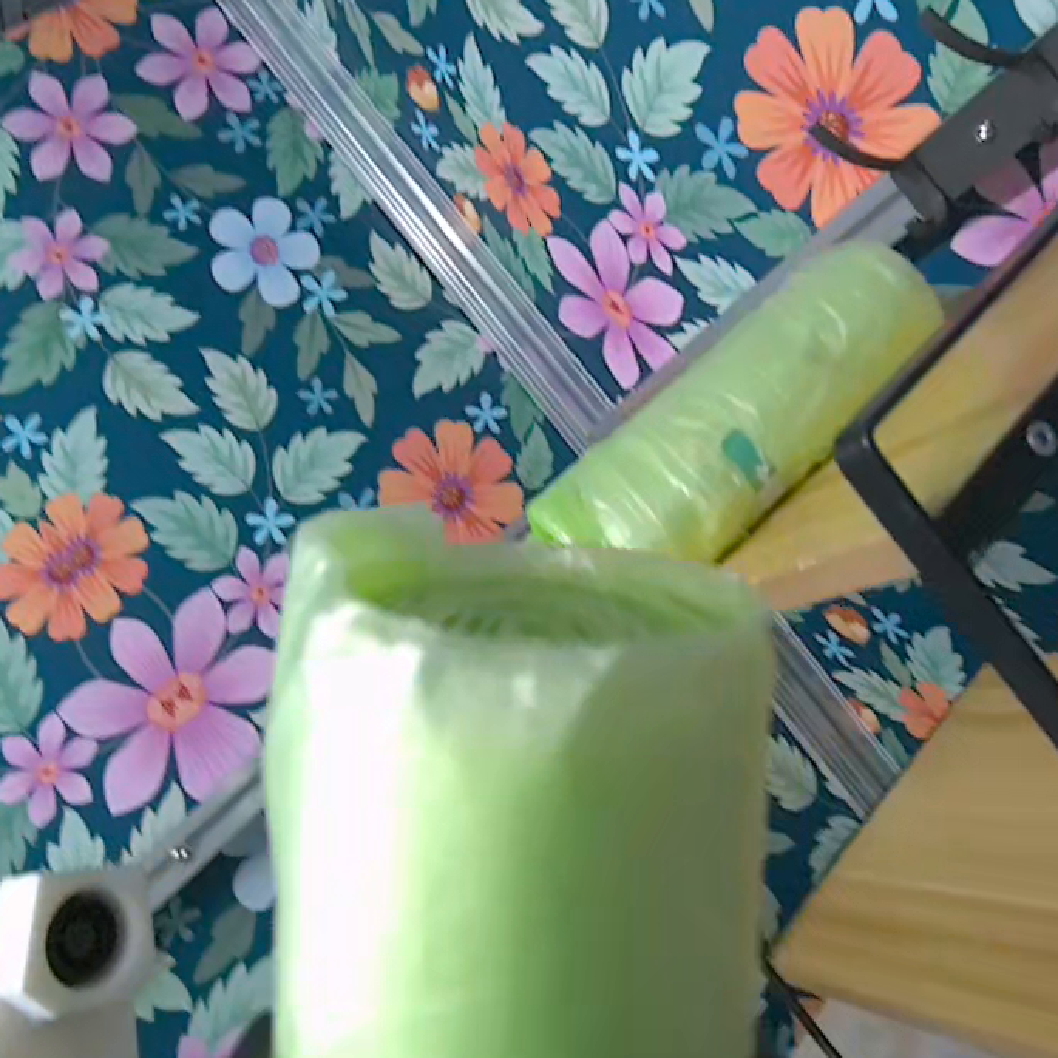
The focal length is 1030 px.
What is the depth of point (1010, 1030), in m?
0.340
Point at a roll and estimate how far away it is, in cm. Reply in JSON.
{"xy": [510, 936], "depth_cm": 6.5}
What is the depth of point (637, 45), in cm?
61.9
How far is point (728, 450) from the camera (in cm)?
34.2
